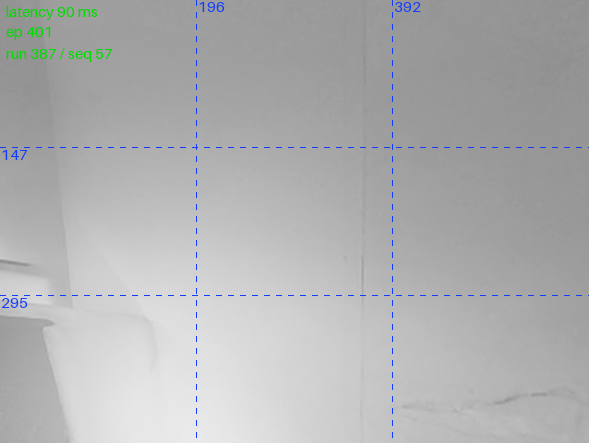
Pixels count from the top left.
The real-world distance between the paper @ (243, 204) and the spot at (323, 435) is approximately 6.1 cm.
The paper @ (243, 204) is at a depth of 16.6 cm.
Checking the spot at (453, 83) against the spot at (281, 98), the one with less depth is the spot at (453, 83).
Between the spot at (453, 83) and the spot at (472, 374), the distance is 5.6 cm.
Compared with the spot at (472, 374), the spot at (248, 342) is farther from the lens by 4.1 cm.
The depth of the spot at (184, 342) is 19.4 cm.
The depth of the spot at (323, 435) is 16.3 cm.
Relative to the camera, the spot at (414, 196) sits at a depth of 13.5 cm.
